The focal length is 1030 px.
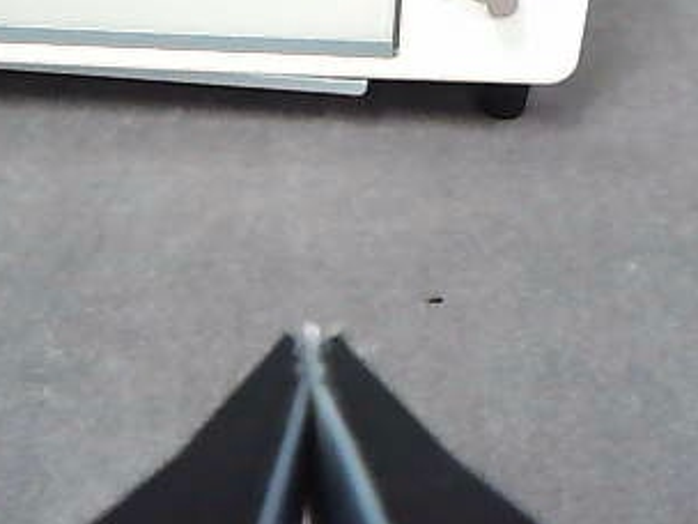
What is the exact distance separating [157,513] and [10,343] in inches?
8.74

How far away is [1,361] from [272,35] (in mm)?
147

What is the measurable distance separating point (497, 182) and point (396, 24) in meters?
0.067

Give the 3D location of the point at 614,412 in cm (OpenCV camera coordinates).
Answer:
(7.1, 4.0, 28.7)

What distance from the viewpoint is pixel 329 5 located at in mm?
353

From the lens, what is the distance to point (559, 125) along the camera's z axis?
400 mm

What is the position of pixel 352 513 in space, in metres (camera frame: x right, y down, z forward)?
(0.000, 0.023, 0.098)

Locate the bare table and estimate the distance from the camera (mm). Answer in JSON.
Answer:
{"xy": [28, 276], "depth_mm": 317}

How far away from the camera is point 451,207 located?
1.166ft

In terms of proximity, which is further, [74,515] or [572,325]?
[572,325]

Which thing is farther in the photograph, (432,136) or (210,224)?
(432,136)

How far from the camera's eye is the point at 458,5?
0.348 metres

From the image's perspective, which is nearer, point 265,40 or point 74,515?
point 74,515

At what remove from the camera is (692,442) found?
281mm

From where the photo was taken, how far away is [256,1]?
13.88 inches

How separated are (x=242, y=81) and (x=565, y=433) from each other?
0.177 m

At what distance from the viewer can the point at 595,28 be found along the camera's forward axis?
465 millimetres

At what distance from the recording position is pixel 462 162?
0.377 meters
